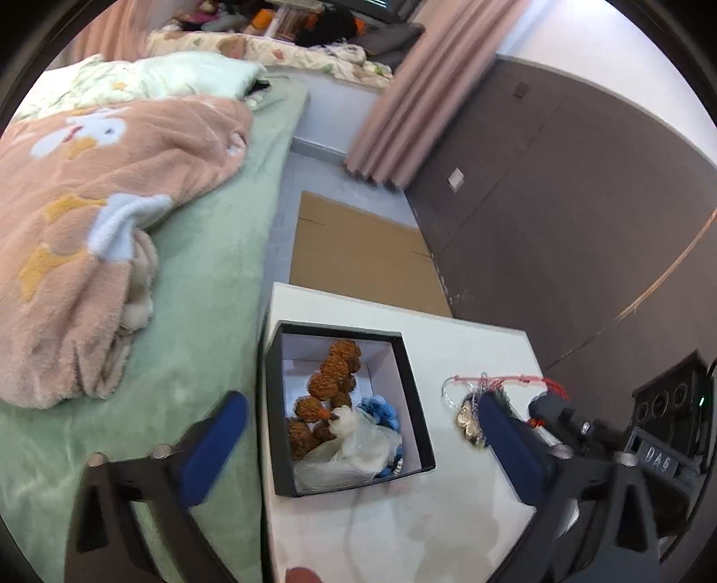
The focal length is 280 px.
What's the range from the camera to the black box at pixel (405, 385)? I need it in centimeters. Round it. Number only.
21
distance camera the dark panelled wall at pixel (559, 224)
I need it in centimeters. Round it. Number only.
71
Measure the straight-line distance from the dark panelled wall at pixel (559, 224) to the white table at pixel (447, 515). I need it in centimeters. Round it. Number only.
91
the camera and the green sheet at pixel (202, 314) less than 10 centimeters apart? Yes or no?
No
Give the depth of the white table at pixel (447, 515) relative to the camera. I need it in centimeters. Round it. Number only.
20
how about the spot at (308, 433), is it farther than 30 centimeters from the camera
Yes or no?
No
